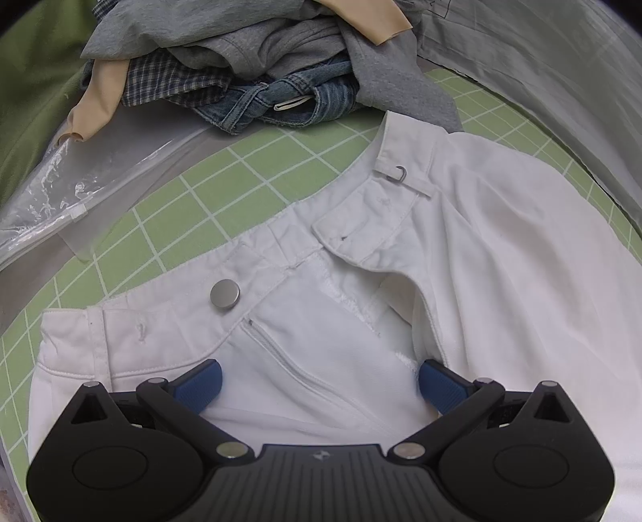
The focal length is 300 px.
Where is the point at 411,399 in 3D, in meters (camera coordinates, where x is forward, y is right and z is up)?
(0.131, 0.043, -0.050)

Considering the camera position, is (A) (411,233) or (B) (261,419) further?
(A) (411,233)

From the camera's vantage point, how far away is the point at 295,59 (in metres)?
0.20

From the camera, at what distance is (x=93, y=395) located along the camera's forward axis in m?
0.07

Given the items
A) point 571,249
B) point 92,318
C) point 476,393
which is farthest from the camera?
point 571,249

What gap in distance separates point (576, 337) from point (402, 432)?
13.4cm

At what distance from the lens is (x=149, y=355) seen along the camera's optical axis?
135 mm

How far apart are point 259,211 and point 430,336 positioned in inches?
5.10

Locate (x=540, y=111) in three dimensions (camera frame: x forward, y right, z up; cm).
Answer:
(24.4, 27.4, 22.7)

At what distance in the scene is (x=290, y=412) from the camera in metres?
0.13

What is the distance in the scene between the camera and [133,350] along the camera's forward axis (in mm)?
131

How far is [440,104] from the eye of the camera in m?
0.22

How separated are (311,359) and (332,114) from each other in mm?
194

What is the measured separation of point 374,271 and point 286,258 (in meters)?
0.05

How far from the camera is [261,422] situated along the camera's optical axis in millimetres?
123

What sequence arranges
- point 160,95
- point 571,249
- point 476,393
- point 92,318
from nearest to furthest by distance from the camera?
1. point 476,393
2. point 92,318
3. point 571,249
4. point 160,95

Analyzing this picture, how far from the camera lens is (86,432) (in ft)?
0.18

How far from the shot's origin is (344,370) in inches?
5.15

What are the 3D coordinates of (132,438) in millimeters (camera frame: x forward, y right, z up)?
(56, -46, -36)

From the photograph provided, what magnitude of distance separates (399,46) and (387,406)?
0.32 metres

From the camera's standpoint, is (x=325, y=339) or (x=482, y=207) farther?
(x=482, y=207)

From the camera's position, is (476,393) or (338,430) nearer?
(476,393)

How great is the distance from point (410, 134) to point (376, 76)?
0.215 ft
